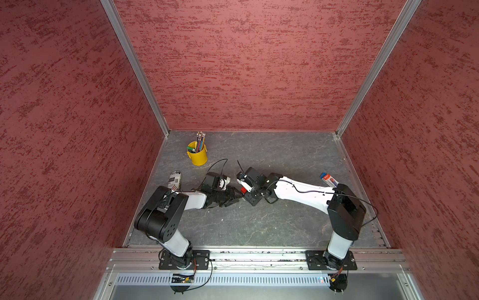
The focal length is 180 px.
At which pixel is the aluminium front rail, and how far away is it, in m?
(250, 259), 0.768 m
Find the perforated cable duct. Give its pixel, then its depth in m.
(200, 280), 0.717 m
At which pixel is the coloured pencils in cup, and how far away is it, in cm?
(200, 136), 97.0 cm
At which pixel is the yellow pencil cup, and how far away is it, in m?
(198, 158), 1.010 m
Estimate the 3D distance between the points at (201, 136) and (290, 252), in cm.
69.9
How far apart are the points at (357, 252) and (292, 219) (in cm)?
29.5
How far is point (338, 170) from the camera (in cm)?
104.9
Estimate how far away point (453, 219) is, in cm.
58.4
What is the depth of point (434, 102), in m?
0.647
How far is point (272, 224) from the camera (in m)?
0.852
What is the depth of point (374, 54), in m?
0.877
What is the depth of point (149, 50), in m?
0.862
